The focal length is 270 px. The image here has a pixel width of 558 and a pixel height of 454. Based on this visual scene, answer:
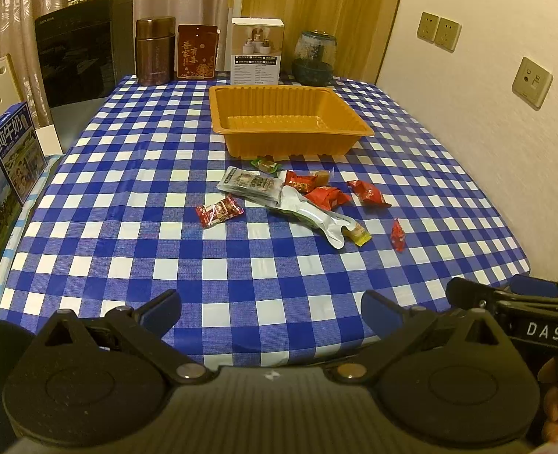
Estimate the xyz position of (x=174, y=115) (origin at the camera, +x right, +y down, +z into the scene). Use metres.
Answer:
(-0.221, -0.237, 0.520)

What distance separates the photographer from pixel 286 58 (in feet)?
2.50

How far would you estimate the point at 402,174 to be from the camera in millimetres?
490

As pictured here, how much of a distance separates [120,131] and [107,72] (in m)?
0.50

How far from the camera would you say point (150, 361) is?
0.201 ft

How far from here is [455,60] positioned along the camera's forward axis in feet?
1.66

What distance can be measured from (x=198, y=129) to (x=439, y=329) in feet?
1.69

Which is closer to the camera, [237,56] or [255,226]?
[255,226]

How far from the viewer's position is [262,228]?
349 mm

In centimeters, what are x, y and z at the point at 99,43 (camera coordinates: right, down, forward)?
(-58.8, -60.7, 60.8)

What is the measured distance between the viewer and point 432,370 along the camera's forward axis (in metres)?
0.05

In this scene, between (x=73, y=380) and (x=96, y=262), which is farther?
(x=96, y=262)

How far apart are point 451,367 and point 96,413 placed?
0.08m

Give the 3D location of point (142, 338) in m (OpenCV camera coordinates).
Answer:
(-0.041, 0.034, 0.071)

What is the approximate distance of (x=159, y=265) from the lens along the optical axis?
11.22 inches

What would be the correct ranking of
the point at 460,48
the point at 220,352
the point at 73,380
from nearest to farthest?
the point at 73,380 → the point at 220,352 → the point at 460,48

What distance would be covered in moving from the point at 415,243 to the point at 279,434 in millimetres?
382

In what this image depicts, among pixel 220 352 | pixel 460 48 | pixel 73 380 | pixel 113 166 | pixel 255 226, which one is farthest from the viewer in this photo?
pixel 460 48

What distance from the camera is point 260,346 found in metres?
0.24

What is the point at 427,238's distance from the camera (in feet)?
1.24

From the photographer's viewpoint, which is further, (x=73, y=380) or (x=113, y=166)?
(x=113, y=166)

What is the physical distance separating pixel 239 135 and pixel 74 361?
15.45 inches

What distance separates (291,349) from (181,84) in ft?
2.30
